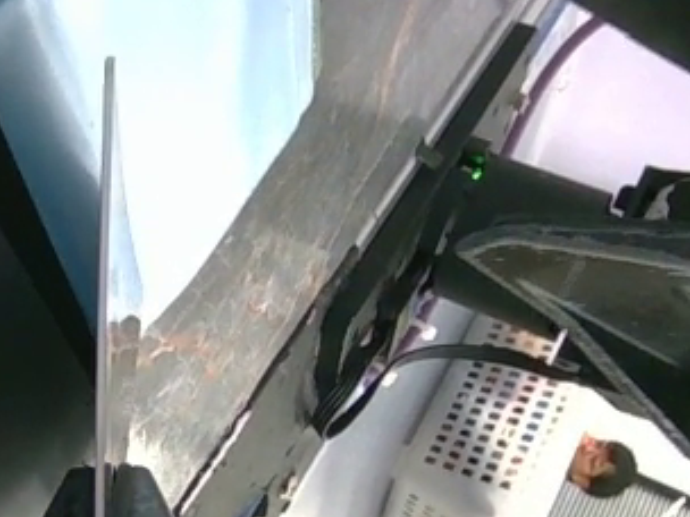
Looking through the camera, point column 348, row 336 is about 35.3 centimetres away.
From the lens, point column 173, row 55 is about 14.0 centimetres away.
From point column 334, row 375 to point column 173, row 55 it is 23.9 centimetres.
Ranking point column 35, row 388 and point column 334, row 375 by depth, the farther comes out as point column 334, row 375.
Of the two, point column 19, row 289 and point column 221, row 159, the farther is point column 221, row 159.
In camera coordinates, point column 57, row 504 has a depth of 11.3 centimetres.
